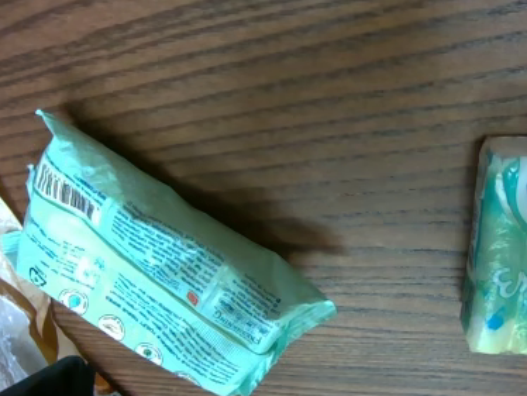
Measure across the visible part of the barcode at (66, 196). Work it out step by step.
Real span ≈ 2.7 cm
Opposite edges: (38, 173), (96, 222)
Span in pixels = √((96 − 38)² + (222 − 173)²) = 76 px
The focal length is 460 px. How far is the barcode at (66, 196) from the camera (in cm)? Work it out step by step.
Depth = focal length × real span ÷ span in pixels = 460 × 2.7 ÷ 76 = 16.3 cm
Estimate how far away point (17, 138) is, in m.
0.183
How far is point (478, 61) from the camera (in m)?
0.147
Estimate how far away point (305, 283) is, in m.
0.175
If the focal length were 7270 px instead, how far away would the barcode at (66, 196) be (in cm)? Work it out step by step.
Depth = focal length × real span ÷ span in pixels = 7270 × 2.7 ÷ 76 = 258.3 cm
